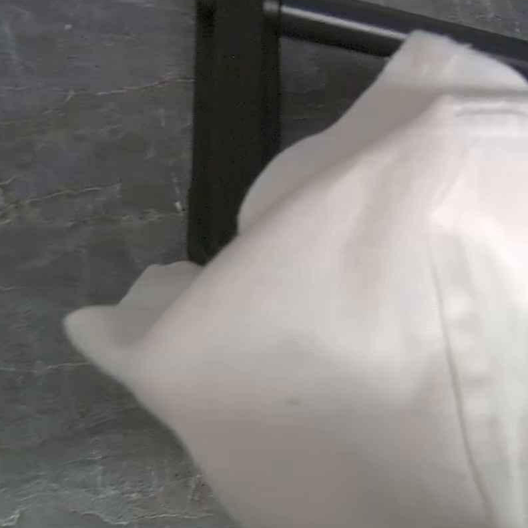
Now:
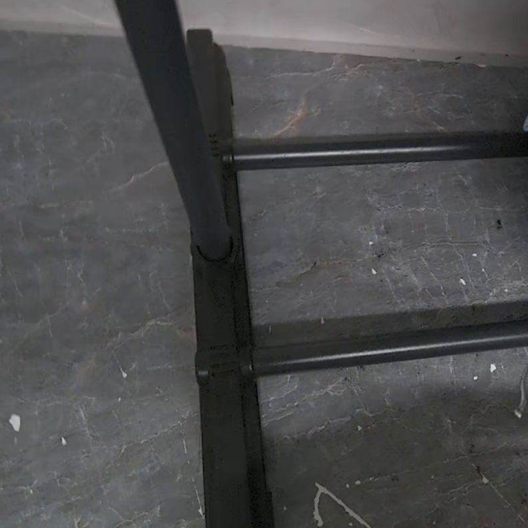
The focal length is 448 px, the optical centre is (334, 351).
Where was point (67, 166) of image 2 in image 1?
out of view
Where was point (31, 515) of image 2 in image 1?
out of view
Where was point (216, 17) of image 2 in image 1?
out of view
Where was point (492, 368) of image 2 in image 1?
out of view
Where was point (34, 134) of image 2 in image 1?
out of view
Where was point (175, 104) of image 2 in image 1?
out of view
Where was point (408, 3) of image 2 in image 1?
out of view
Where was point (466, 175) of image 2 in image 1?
out of view
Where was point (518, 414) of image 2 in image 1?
out of view
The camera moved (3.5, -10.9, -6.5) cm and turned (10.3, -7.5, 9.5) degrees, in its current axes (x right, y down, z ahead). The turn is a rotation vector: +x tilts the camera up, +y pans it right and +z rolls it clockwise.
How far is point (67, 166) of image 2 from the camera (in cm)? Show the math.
Same point in image 1: out of view, so can't triangulate
Estimated depth ≈ 35.7 cm
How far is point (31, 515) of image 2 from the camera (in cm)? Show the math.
Same point in image 1: out of view, so can't triangulate
Estimated depth ≈ 27.6 cm
